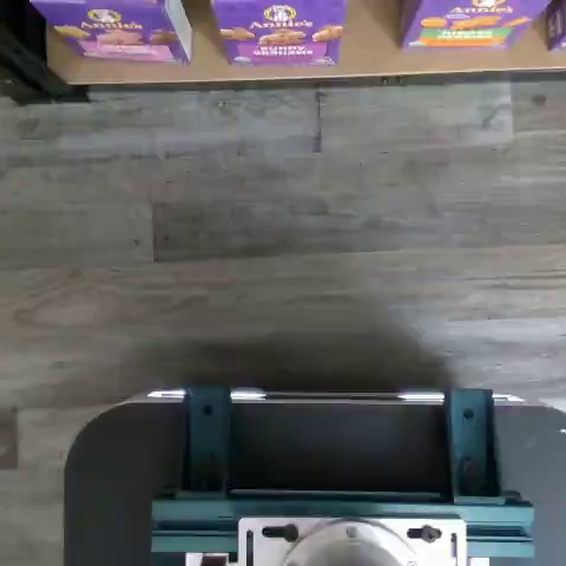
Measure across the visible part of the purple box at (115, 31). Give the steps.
Physical size: about 16.0 cm
Edge pixels: (57, 31), (191, 31)
Size in pixels = 191 - 57 = 134 px
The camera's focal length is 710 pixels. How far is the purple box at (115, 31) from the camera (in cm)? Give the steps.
Depth = focal length * physical size / size in pixels = 710 * 16.0 / 134 = 84.8 cm
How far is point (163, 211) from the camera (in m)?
0.993
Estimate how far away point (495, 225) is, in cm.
97.9
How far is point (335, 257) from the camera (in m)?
0.984
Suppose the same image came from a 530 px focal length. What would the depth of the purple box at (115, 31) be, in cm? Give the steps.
Depth = focal length * physical size / size in pixels = 530 * 16.0 / 134 = 63.3 cm
